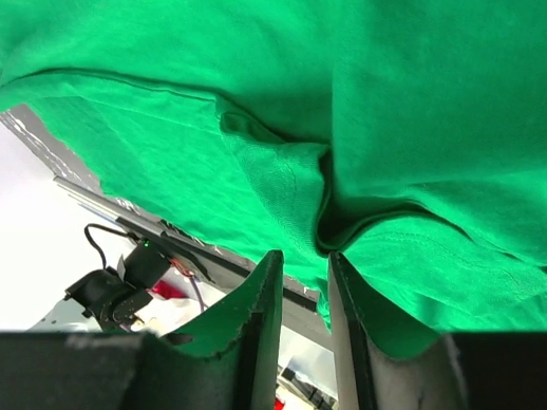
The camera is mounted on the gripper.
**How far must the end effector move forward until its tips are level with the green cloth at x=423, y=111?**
It's 2.5 centimeters.

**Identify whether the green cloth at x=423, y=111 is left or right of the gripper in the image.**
Going by the photo, right.

